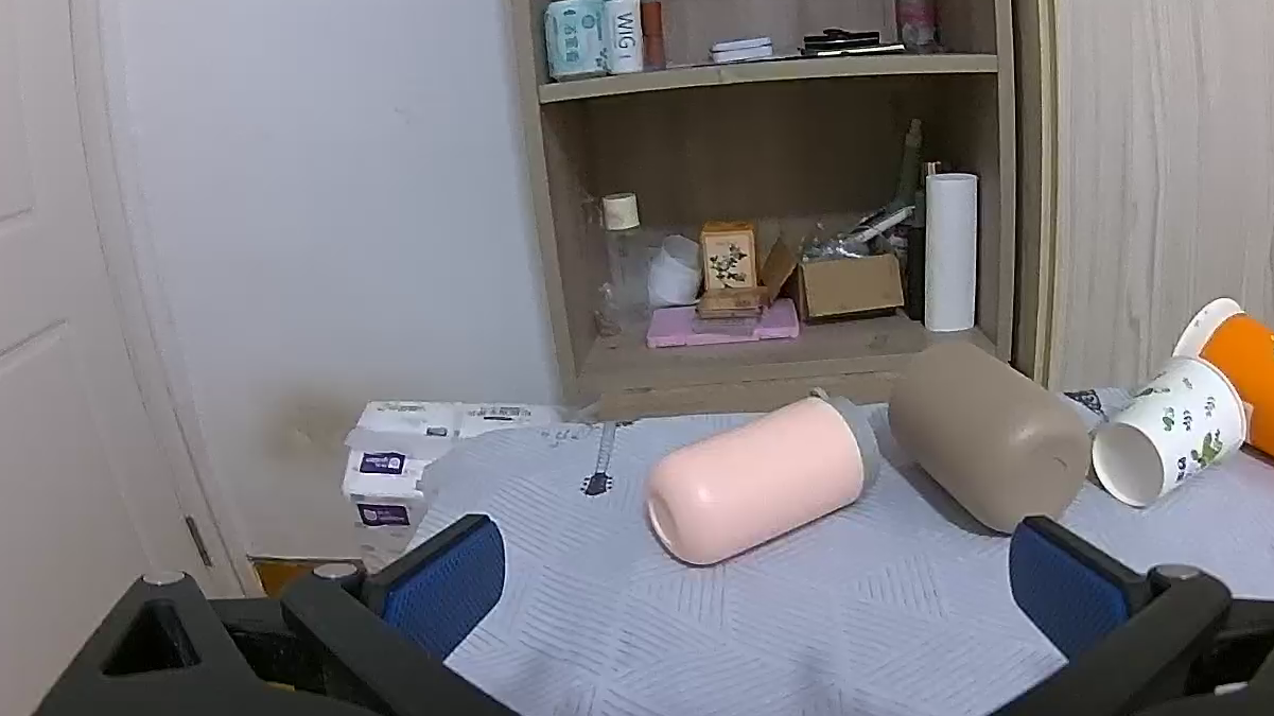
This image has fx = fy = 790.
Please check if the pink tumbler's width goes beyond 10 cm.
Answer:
no
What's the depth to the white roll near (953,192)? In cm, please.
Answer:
From where the picture was taken, the white roll near (953,192) is about 86.0 cm away.
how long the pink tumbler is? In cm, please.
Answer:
The real-world length of the pink tumbler comes to approximately 12.8 cm.
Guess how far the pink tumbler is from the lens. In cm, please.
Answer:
From where the picture was taken, the pink tumbler is about 38.8 cm away.
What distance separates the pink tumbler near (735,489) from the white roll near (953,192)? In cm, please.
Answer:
The distance of the pink tumbler near (735,489) from the white roll near (953,192) is about 57.9 cm.
